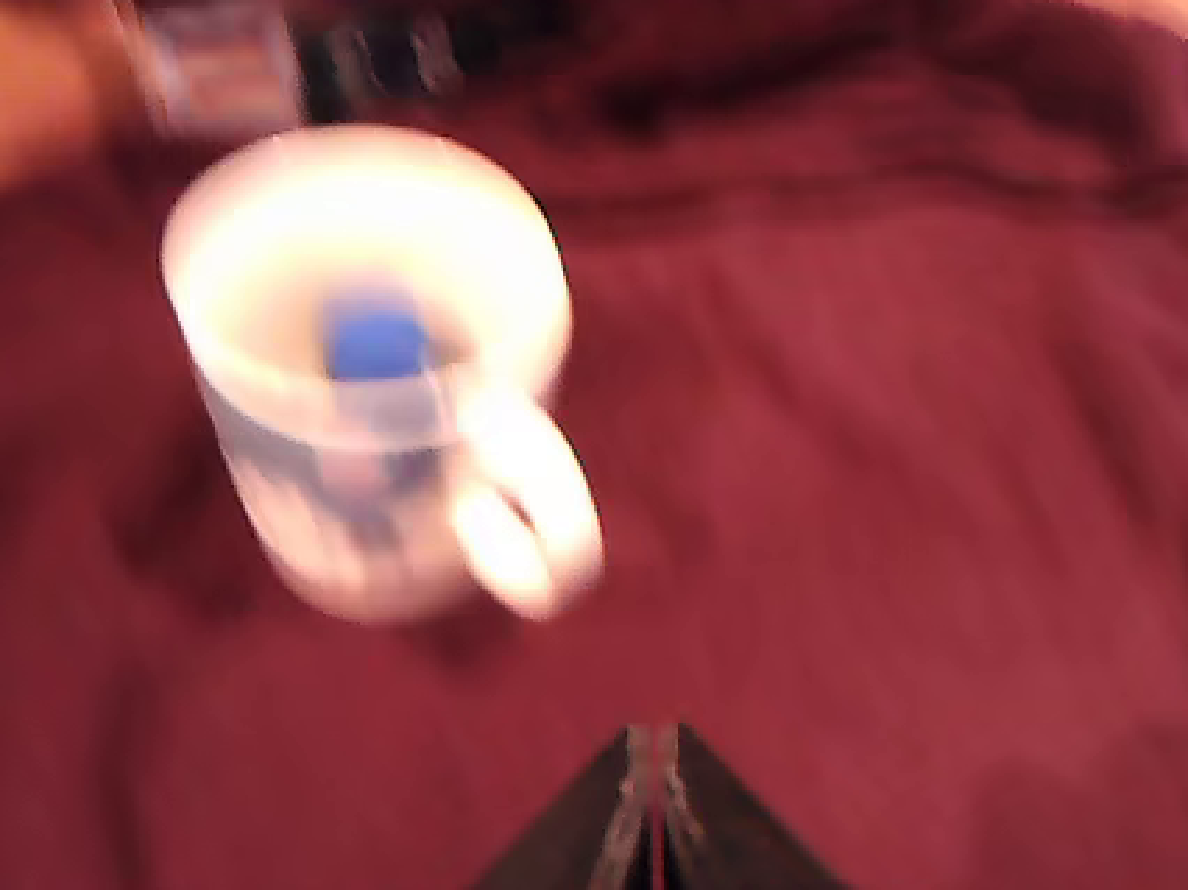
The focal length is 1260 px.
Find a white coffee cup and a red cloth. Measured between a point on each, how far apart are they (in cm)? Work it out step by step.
White coffee cup: pixel (389, 492), depth ≈ 27.2 cm
Red cloth: pixel (1022, 408), depth ≈ 37.2 cm
Difference across the image ≈ 17.2 cm
Depth difference = 37.2 - 27.2 = 10.0 cm
Total distance = √(difference across the image² + depth difference²) = √(17.2² + 10.0²) = 19.9 cm
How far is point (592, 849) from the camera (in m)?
0.100
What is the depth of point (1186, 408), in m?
0.373
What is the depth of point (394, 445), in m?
0.257
